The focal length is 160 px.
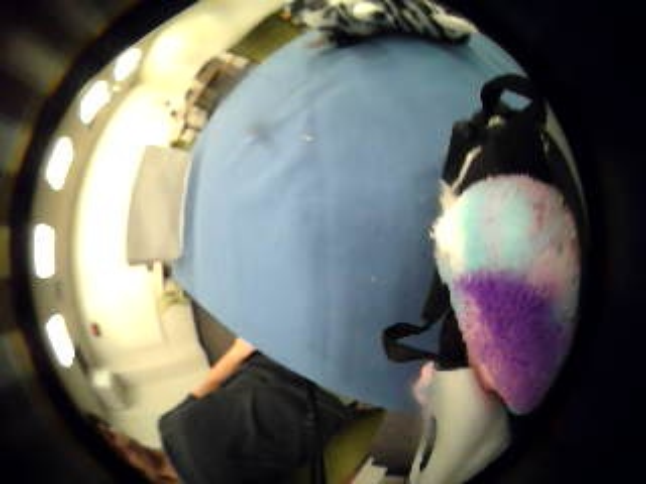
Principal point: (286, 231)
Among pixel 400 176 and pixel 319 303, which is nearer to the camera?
pixel 400 176

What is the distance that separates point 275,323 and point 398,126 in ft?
0.539

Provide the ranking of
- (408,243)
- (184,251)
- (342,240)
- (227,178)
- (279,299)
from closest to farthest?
(408,243), (342,240), (279,299), (227,178), (184,251)

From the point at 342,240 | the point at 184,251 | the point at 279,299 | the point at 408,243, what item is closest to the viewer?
the point at 408,243

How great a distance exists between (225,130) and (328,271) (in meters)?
0.240

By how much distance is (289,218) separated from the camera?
11.5cm

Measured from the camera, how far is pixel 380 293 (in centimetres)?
7.2

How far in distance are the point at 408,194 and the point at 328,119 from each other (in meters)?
0.073

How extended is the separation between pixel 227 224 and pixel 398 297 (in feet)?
0.557

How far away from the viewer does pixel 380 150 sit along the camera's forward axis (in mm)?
72

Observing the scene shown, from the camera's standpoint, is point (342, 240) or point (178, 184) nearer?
point (342, 240)

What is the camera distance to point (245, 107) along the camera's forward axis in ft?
0.548

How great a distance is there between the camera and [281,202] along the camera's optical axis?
12.0 cm

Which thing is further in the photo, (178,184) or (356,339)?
(178,184)

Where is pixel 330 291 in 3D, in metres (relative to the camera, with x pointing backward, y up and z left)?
(-0.092, -0.037, -0.027)

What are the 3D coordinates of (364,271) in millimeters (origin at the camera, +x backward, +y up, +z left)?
(-79, -22, -42)

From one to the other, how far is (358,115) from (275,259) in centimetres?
11.7

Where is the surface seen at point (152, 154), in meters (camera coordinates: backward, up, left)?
(-0.317, 0.218, 0.376)

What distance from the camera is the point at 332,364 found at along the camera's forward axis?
0.282ft

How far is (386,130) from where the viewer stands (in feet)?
0.222

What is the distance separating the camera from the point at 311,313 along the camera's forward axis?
99mm

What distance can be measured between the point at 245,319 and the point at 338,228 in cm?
13.5

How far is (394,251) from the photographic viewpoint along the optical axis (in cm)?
6.9
